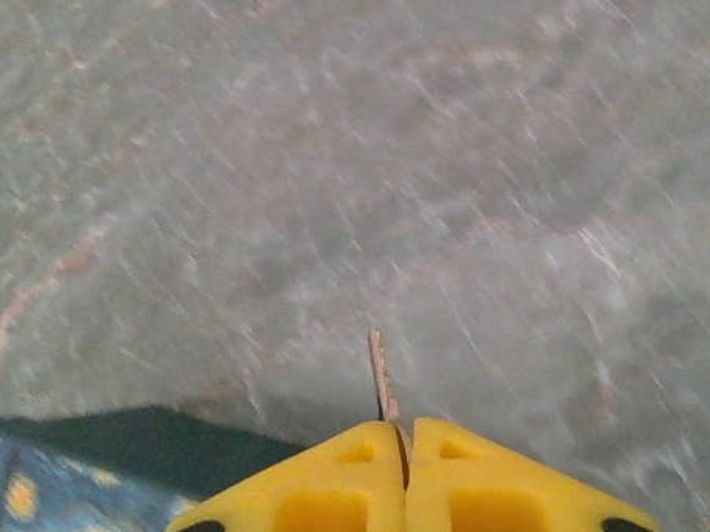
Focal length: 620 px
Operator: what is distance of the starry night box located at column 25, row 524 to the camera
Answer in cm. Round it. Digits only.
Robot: 20
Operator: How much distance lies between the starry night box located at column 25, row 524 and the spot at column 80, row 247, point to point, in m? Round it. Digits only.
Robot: 0.15
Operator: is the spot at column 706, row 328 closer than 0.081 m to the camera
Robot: Nope
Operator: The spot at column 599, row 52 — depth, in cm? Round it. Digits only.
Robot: 21
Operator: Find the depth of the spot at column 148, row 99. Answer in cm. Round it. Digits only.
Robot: 30
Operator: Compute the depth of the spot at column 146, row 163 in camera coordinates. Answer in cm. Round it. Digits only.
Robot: 30
